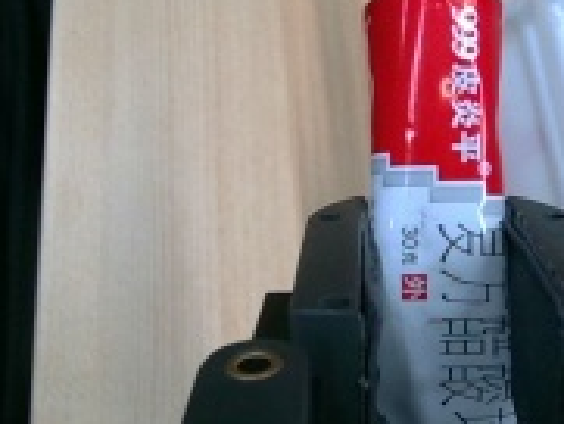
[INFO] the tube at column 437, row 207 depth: 9.2 cm
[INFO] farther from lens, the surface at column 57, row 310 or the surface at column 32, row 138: The surface at column 32, row 138
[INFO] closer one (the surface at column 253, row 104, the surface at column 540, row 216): The surface at column 540, row 216
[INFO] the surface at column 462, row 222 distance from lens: 9.1 cm
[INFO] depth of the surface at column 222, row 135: 24.3 cm
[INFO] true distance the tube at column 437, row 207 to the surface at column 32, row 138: 21.9 cm
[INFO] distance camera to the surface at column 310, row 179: 23.8 cm
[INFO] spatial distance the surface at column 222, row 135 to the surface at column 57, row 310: 7.8 cm
